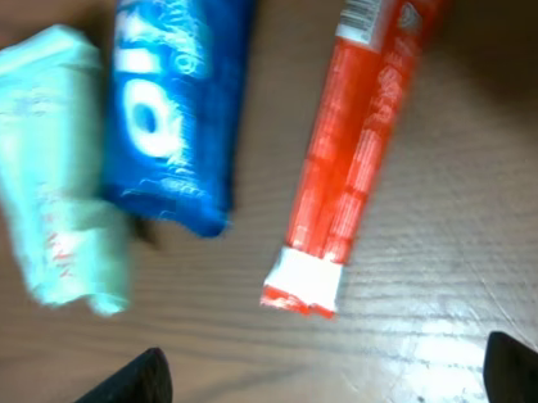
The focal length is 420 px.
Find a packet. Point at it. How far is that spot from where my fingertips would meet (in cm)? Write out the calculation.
Where the fingertips would meet: pixel (315, 377), depth ≈ 9.5 cm
Packet: pixel (35, 84), depth ≈ 17.7 cm
Forward = object depth - fingertip depth = 17.7 - 9.5 = 8.2 cm
Right of the fingertips ≈ -12.0 cm
Down from the fingertips ≈ -9.5 cm
Total distance = √(forward² + right² + down²) = √(8.2² + (-12.0)² + (-9.5)²) = 17.4 cm
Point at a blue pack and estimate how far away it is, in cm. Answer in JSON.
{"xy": [181, 34], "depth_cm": 14.2}
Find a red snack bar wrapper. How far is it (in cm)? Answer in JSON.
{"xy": [387, 22], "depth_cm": 14.5}
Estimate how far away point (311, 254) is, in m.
0.176
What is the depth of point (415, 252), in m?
0.168
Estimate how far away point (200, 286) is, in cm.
21.1
